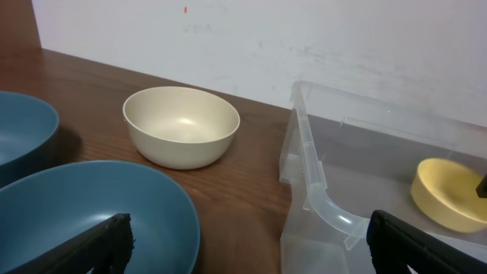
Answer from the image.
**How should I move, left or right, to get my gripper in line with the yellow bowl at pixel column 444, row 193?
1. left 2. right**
2. right

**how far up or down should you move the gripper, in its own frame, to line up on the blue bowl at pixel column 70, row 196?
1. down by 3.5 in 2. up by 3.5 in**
1. down by 3.5 in

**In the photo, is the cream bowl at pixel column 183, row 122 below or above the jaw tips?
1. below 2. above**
2. above

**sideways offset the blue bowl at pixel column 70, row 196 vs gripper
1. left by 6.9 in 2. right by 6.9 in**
1. left by 6.9 in

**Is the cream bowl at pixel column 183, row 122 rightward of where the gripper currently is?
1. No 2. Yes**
1. No

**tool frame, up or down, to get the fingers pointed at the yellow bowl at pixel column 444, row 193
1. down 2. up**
1. down

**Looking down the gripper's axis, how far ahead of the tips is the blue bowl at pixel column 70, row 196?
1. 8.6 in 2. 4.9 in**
2. 4.9 in

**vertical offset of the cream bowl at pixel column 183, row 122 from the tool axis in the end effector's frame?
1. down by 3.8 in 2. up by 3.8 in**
1. down by 3.8 in

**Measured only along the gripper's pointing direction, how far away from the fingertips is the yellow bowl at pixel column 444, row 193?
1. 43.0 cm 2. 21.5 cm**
2. 21.5 cm

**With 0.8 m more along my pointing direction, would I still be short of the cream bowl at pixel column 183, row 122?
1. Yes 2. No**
2. No

